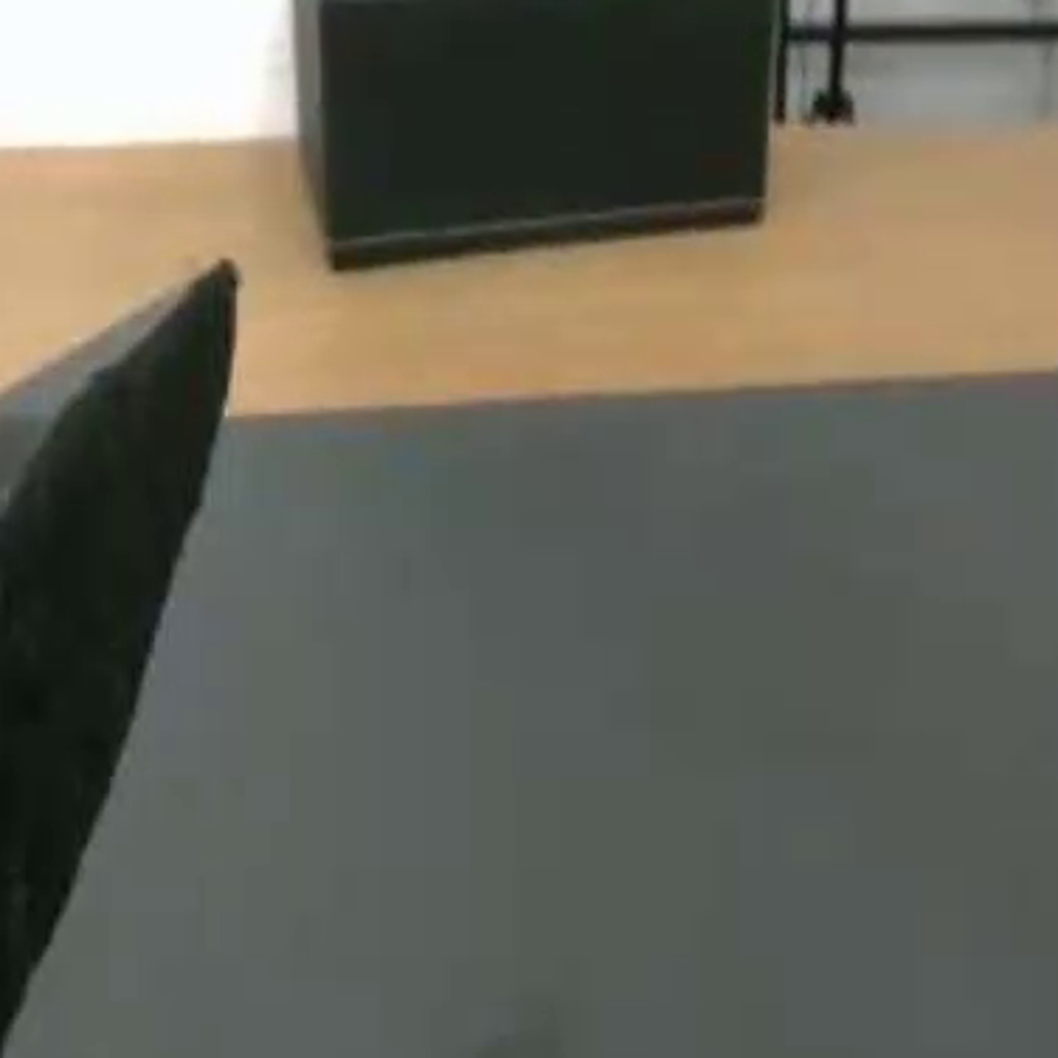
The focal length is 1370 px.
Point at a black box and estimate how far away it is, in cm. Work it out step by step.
Pixel: (541, 77)
Endpoints: (299, 88), (769, 75)
Apparent span = √((769 − 299)² + (88 − 75)²) = 470 px
Physical span ≈ 20.6 cm
Depth = focal length × physical span ÷ apparent span = 1370 × 20.6 ÷ 470 = 60.0 cm
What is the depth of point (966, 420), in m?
0.51
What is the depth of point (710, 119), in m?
0.62
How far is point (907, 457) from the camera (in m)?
0.48
